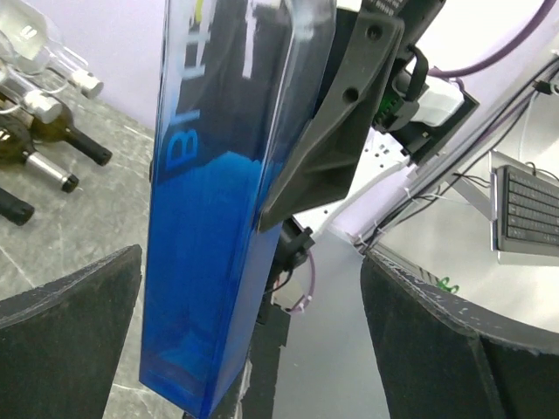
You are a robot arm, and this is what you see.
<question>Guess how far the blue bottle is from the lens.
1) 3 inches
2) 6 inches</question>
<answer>2</answer>
